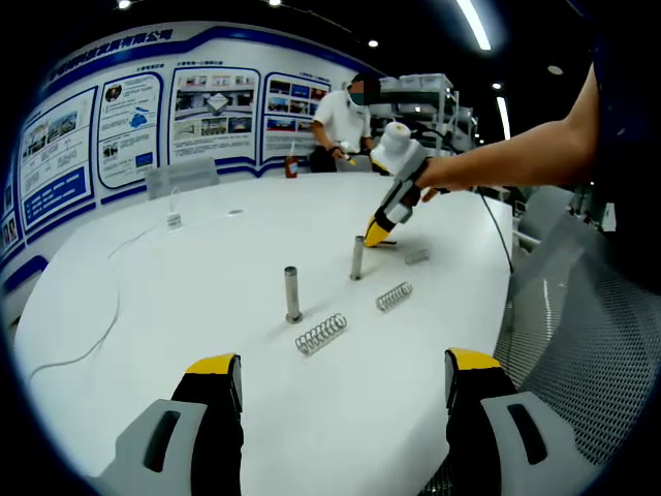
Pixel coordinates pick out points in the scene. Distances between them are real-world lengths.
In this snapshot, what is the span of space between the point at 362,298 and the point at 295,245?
16.6 cm

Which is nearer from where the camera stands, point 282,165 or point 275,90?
point 275,90

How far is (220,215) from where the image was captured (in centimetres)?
50.0

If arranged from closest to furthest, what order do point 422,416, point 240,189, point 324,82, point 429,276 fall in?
point 422,416
point 429,276
point 240,189
point 324,82

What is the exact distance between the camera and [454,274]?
312 mm

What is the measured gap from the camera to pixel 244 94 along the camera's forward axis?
65.67 inches

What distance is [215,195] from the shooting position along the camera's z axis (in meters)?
0.715

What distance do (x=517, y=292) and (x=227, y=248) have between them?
1.638ft

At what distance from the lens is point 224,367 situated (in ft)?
0.278

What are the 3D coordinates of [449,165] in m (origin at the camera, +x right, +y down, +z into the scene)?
(0.161, -0.127, 0.267)

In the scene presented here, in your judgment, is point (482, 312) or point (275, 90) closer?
point (482, 312)

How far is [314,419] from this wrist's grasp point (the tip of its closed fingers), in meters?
0.061

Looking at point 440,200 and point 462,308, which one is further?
point 440,200

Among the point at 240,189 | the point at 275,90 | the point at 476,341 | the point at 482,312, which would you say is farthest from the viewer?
the point at 275,90

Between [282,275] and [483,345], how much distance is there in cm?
26.1

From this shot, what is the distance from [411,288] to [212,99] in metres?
2.353

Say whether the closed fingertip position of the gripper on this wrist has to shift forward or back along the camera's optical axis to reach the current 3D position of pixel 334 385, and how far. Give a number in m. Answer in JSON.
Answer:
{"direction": "forward", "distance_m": 0.034}

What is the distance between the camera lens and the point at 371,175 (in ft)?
4.797

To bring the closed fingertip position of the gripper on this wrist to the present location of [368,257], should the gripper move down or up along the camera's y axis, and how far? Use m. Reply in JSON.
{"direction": "up", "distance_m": 0.053}

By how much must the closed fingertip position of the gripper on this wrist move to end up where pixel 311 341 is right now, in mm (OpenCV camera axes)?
(-27, 20, 69)

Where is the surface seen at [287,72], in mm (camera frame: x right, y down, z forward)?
(-578, -2096, 1843)

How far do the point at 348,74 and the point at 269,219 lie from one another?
10.486ft

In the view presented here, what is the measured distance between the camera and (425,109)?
2358 mm

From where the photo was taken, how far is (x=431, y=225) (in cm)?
52.0

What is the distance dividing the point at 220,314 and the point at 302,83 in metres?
2.837

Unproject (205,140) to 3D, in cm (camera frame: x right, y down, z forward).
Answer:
(-129.2, -111.1, 163.6)

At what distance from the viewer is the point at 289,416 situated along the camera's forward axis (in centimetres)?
12.1
